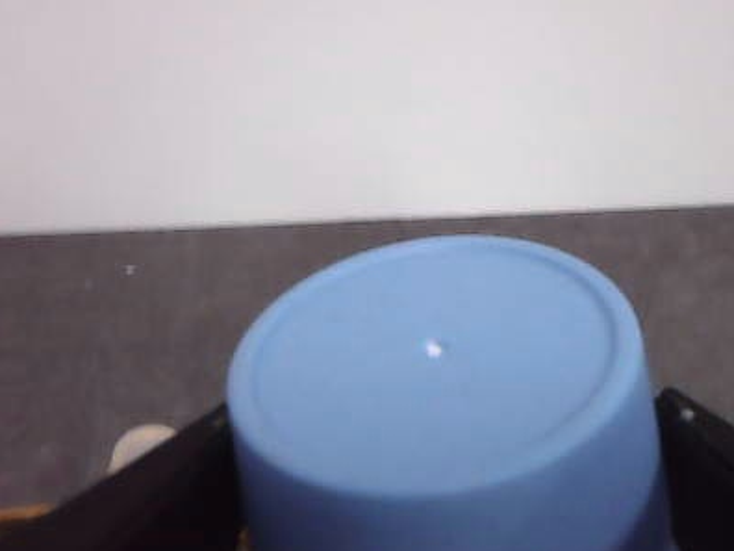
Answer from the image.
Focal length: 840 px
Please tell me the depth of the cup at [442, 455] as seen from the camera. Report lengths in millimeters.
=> 94 millimeters
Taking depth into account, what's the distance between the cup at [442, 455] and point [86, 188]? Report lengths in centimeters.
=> 57.0 centimeters
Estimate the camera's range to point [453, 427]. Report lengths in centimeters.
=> 9.7 centimeters
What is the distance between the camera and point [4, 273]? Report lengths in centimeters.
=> 59.0 centimeters
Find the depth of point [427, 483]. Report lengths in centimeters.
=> 9.1 centimeters
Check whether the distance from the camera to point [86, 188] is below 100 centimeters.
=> yes
